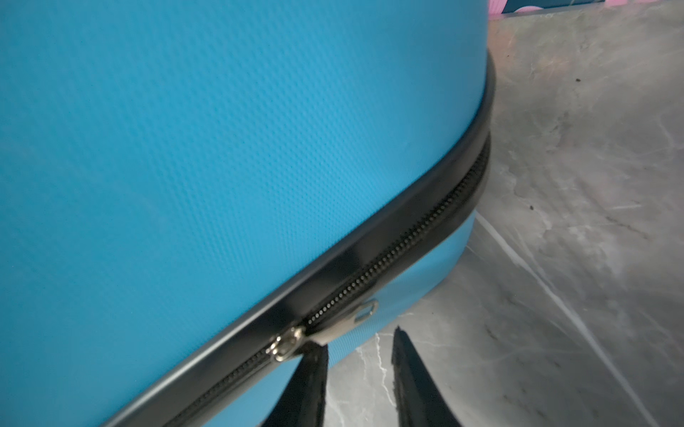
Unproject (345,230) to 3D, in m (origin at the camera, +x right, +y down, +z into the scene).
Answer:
(-0.004, 0.008, 0.080)

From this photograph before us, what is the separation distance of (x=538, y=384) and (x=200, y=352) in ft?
0.525

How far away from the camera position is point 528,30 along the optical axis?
237 millimetres

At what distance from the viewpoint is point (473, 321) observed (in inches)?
5.91

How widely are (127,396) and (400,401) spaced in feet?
0.281

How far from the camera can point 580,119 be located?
7.03 inches

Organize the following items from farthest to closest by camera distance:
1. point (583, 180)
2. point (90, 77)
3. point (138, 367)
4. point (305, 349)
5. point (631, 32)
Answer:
point (631, 32), point (583, 180), point (305, 349), point (138, 367), point (90, 77)

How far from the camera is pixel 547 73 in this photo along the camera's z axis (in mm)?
207

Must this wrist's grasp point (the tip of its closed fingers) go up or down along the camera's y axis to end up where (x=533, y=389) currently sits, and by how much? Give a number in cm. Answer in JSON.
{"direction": "down", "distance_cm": 4.1}

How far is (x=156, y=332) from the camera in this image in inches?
2.63

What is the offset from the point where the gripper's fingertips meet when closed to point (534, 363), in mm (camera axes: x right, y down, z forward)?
(97, 30, 36)

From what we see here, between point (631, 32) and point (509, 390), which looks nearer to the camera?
point (509, 390)

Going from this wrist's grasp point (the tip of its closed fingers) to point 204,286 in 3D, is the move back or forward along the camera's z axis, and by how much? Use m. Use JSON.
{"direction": "back", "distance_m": 0.028}

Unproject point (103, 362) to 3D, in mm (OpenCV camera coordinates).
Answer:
(-68, 39, 64)

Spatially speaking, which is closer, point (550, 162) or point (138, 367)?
point (138, 367)

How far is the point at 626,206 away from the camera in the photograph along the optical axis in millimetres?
145

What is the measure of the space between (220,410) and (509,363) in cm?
14.6

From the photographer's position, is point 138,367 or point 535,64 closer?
point 138,367

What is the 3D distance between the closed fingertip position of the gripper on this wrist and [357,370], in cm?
8.9

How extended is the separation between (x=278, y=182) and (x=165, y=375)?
73mm

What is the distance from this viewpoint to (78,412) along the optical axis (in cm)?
6.9

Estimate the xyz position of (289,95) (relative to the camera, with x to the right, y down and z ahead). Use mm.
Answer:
(-14, -21, 50)

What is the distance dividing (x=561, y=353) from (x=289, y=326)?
0.143m

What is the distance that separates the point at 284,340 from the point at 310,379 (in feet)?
0.083

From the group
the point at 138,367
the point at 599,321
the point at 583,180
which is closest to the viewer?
the point at 138,367

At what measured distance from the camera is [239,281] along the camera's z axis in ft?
0.237

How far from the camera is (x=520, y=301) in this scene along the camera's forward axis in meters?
0.145
